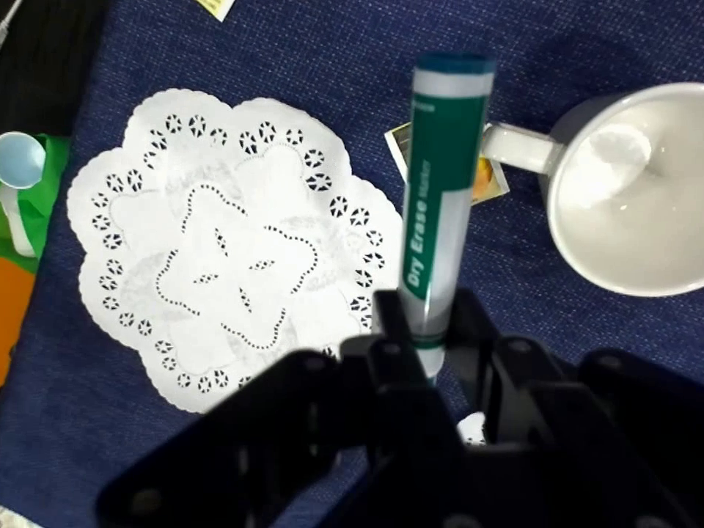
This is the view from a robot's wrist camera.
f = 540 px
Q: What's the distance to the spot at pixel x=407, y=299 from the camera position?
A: Approximately 15.7 centimeters.
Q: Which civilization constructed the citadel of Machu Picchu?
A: The Inca civilization constructed Machu Picchu.
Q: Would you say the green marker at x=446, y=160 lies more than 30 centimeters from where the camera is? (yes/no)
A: No.
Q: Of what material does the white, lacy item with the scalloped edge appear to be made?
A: Thin, perforated paper
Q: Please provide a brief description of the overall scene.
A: A black gripper holds a green and white writing implement above a surface covered in dark blue fabric. A white mug lies to the right, and a white lace-patterned doily lies to the left. Partial views of other items, including green and orange ones, appear along the left edge.
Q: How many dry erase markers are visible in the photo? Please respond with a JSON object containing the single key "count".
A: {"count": 1}
